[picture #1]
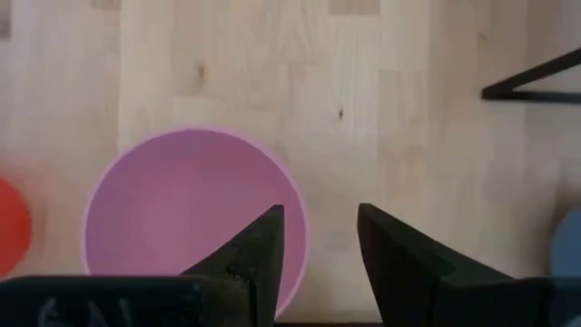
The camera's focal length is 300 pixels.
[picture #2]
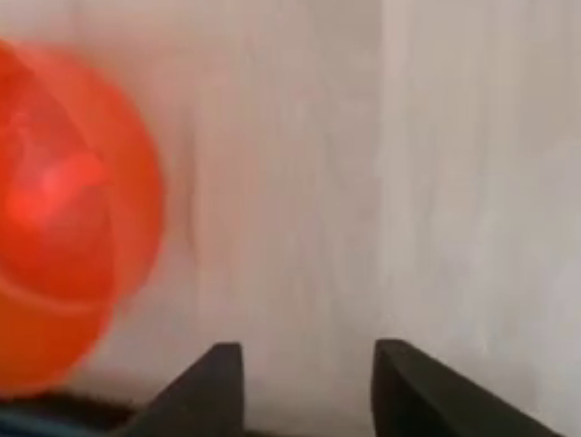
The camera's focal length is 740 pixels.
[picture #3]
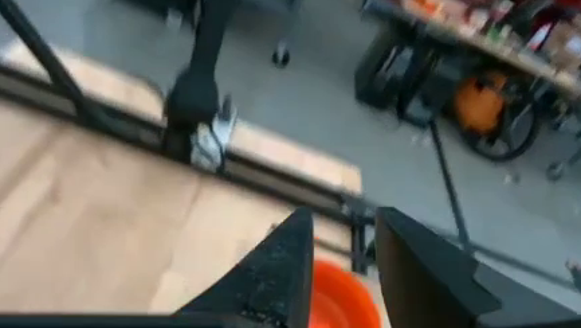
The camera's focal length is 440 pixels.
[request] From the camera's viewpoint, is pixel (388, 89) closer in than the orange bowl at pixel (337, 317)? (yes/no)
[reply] No.
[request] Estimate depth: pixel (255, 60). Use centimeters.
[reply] 291.9
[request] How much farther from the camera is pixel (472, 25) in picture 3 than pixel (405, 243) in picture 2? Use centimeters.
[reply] 270.7
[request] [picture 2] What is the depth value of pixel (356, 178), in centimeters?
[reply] 22.5
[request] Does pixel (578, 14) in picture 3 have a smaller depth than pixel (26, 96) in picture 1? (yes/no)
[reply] No.
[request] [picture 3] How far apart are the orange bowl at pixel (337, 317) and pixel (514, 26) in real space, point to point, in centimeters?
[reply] 332.3
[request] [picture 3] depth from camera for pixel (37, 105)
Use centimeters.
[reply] 72.3
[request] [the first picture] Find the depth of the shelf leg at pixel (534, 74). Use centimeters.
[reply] 24.2
